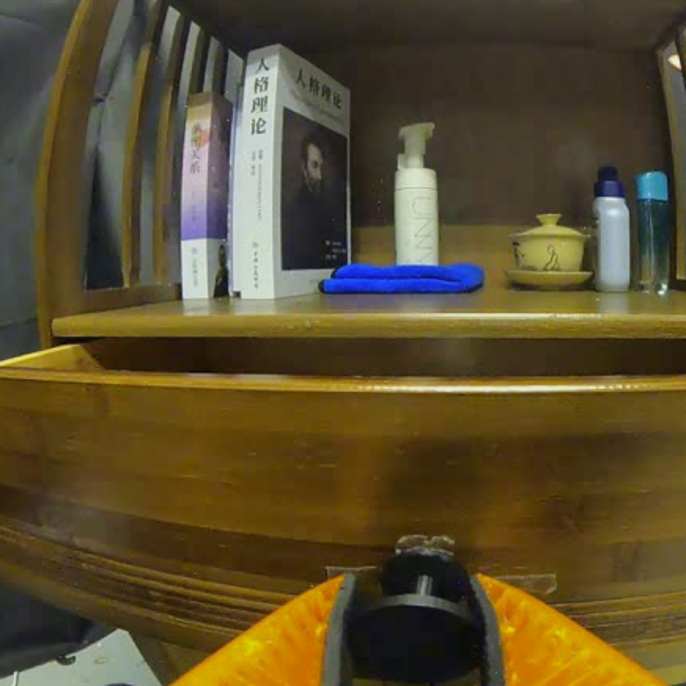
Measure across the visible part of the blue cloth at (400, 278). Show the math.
Physical size: about 14.5 cm
Edge pixels: (326, 279), (482, 277)
Size in the image = sqrt((482 - 326)^2 + (279 - 277)^2) = 156 px
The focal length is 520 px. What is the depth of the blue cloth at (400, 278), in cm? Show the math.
Distance from the camera = focal length * physical size / size in the image = 520 * 14.5 / 156 = 48.3 cm
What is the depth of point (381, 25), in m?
0.495
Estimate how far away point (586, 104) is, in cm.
54.6
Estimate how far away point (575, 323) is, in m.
0.257
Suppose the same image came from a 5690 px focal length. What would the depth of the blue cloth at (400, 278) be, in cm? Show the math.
Distance from the camera = focal length * physical size / size in the image = 5690 * 14.5 / 156 = 528.9 cm
